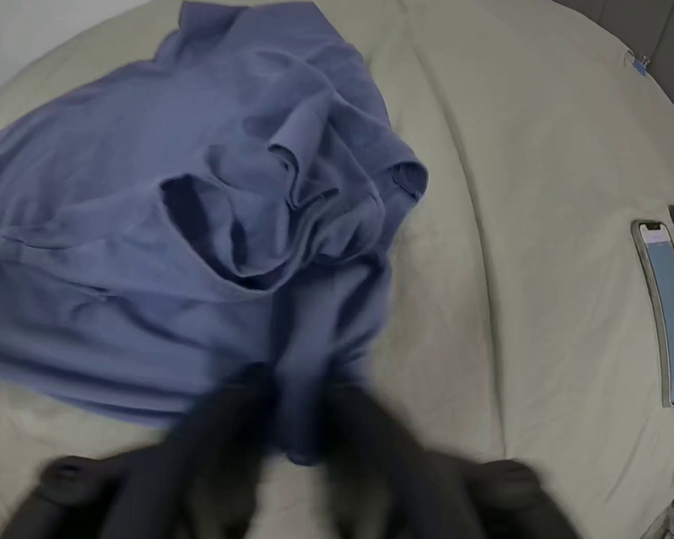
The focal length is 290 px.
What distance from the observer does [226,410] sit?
7.6 cm

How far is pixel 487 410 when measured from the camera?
0.11 m

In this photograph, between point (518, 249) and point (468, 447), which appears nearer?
point (468, 447)

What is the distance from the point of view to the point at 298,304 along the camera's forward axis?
0.12m

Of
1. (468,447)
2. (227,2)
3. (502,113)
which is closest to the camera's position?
(468,447)

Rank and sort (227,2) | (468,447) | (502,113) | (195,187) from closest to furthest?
(468,447), (195,187), (502,113), (227,2)

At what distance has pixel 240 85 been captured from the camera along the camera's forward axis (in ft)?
0.57

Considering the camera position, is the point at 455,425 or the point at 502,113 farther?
the point at 502,113

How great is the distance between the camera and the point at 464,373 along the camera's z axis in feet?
0.39

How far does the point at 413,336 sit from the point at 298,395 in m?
0.06

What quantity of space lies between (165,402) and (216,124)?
172 mm

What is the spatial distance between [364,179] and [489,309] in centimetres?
8.8

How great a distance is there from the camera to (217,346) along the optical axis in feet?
0.41

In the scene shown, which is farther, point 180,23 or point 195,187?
point 180,23

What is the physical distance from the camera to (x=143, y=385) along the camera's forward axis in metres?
0.12

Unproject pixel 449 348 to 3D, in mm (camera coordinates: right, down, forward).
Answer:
(52, 36, 124)

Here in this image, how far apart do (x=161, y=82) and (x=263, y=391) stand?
0.876ft

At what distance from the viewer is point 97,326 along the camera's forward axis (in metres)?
0.12

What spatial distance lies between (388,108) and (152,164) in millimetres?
167

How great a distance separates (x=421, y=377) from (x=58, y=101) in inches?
17.89

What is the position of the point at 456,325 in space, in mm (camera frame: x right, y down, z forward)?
(56, 27, 127)

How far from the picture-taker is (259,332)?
0.12 m

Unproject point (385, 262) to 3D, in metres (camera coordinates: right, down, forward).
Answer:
(0.022, -0.003, 0.130)
